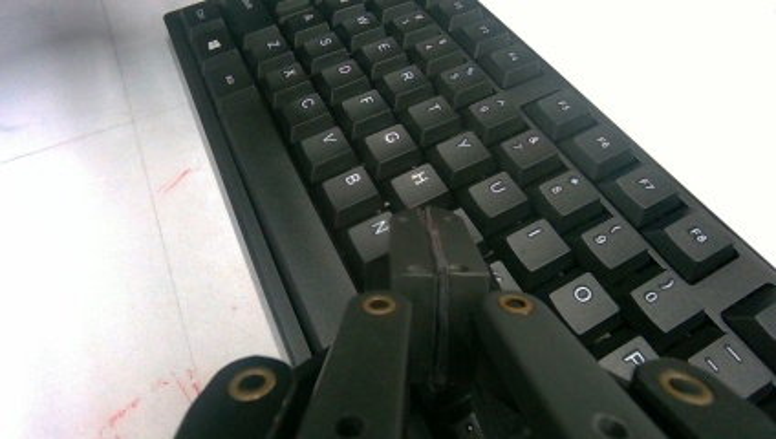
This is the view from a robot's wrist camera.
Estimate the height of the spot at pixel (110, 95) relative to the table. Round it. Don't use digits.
Zero inches
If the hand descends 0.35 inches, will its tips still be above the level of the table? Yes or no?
Yes
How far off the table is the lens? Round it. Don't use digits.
Five inches
